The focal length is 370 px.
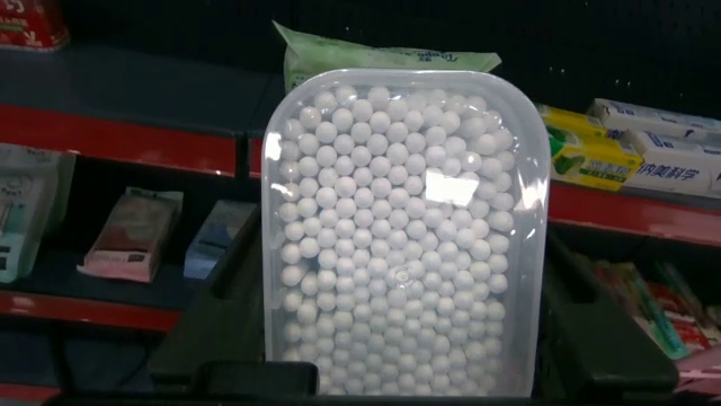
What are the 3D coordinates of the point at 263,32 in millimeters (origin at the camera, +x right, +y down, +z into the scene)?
(-134, -247, 523)

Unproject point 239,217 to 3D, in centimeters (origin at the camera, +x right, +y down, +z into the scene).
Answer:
(-24.4, 2.6, 76.5)

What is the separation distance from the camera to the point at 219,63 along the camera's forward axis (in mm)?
453

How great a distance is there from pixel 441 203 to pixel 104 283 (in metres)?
0.765

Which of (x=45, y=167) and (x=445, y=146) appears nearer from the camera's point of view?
(x=445, y=146)

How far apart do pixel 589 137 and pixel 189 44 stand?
490 mm

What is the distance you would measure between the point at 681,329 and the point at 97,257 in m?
1.166

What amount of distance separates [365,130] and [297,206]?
0.090 ft

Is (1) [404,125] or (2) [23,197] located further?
(2) [23,197]

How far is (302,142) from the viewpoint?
9.9 centimetres

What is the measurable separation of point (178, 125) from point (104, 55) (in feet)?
0.609

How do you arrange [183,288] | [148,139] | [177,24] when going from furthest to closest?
[183,288]
[177,24]
[148,139]

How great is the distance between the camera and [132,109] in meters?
0.350

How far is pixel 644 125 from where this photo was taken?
401 millimetres

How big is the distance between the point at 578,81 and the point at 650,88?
12.5 centimetres

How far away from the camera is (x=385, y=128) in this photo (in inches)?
3.88

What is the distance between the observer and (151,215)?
2.413 feet

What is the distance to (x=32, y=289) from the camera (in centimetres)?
64.6

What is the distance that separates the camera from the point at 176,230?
75.7 centimetres

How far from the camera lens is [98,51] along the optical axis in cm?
43.5

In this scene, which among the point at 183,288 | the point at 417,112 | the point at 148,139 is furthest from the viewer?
the point at 183,288

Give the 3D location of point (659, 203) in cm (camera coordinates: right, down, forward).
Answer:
(31.6, -0.1, 37.7)

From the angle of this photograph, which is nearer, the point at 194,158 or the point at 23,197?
the point at 194,158
